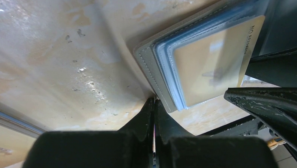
| the surface at (124, 30) or the surface at (205, 132) farther away | the surface at (205, 132) |
| distance from camera to the card holder seen at (153, 67) | 10.5 cm |
| Distance (the surface at (260, 3), the card holder seen at (153, 67)) | 7.1 cm |
| camera range to the surface at (260, 3) | 8.7 cm |
| the surface at (105, 136) z-depth | 3.3 cm |
| the surface at (105, 136) ↔ the surface at (124, 30) distance | 6.6 cm |
